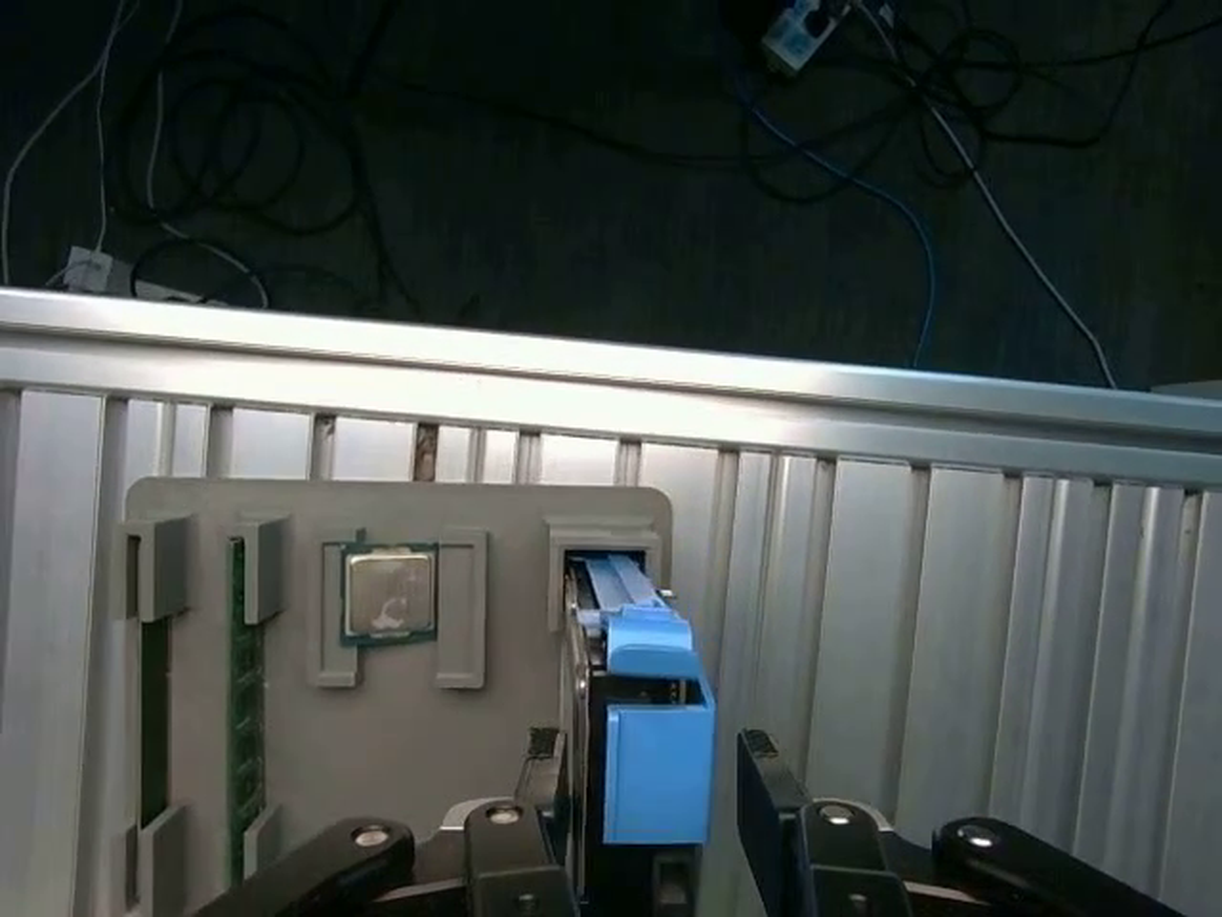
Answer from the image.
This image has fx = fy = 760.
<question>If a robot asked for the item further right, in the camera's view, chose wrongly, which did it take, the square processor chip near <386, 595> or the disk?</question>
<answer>The square processor chip.</answer>
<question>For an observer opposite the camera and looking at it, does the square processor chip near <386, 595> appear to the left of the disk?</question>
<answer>No.</answer>
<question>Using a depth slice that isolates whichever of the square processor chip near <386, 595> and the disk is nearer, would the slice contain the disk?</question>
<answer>Yes.</answer>
